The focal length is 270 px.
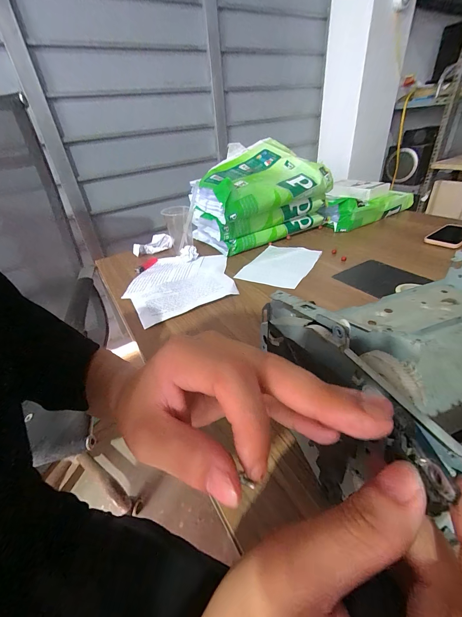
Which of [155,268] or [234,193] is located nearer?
[234,193]

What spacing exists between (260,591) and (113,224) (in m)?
1.324

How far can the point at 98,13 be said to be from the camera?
0.931 m

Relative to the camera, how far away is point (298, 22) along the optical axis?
1173 mm

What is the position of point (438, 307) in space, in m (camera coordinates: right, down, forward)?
(0.264, -0.001, 0.344)

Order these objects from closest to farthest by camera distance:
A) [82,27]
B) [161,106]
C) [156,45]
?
[82,27] < [156,45] < [161,106]

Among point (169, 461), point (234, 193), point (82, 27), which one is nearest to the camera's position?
point (169, 461)

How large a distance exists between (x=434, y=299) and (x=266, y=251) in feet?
1.431

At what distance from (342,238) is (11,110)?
889 millimetres

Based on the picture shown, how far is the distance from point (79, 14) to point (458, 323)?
55.19 inches

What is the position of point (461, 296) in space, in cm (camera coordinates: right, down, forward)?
(30.1, -1.5, 35.3)

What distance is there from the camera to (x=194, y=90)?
1.116 meters

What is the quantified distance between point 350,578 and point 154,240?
0.802 m

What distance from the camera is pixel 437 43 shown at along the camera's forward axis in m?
1.788

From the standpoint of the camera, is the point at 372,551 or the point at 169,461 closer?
the point at 372,551

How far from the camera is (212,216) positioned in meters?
0.686

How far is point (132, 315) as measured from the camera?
524mm

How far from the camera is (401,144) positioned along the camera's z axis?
174.0 cm

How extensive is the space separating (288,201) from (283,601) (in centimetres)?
72.9

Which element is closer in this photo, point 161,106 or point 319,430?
point 319,430

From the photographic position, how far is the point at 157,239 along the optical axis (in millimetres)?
795

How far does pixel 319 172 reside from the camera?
0.730 meters

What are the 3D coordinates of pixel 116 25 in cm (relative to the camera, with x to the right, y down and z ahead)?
(-41.1, -101.8, 97.3)
